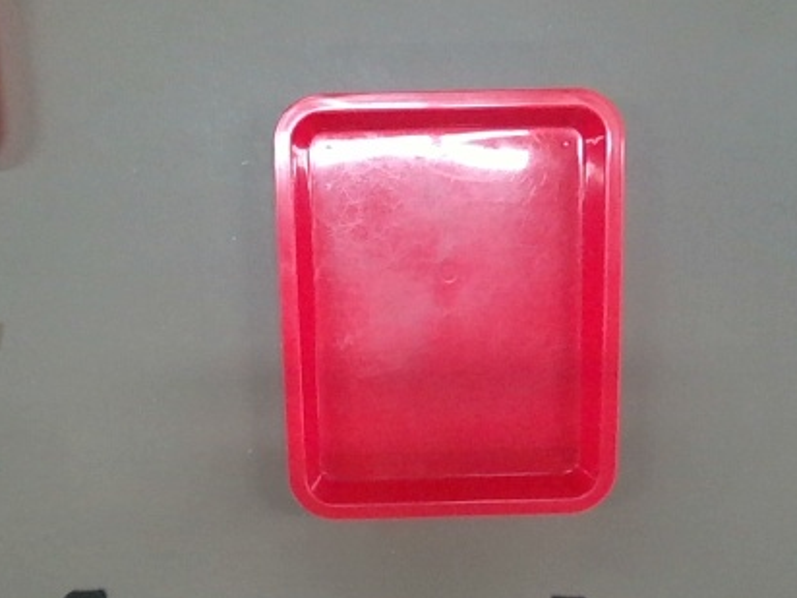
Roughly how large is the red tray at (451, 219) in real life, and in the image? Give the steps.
Physical span ≈ 32.7 cm
Edges: (448, 94), (458, 514)
Span in pixels = √((458 − 448)² + (514 − 94)²) = 420 px
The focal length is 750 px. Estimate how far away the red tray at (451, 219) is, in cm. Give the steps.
Depth = focal length × physical span / span in pixels = 750 × 32.7 / 420 = 58.4 cm
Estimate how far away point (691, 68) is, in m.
0.580
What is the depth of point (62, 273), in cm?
60.8
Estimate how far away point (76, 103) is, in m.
0.586
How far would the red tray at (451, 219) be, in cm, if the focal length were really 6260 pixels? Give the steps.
Depth = focal length × physical span / span in pixels = 6260 × 32.7 / 420 = 487.4 cm
